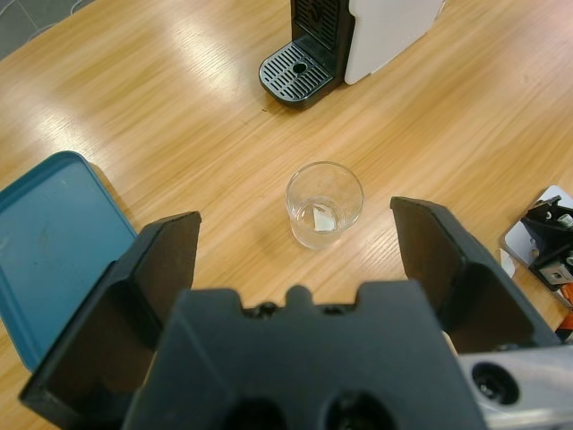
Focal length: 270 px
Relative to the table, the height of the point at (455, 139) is 0 centimeters.
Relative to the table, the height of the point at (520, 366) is 25 centimeters.
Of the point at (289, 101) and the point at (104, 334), the point at (289, 101) is lower.
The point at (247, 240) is 0 centimeters above the table.
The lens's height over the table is 31 centimeters.
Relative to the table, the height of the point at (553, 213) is 3 centimeters.
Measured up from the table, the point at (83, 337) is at 24 centimeters.
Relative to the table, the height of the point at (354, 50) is 6 centimeters.
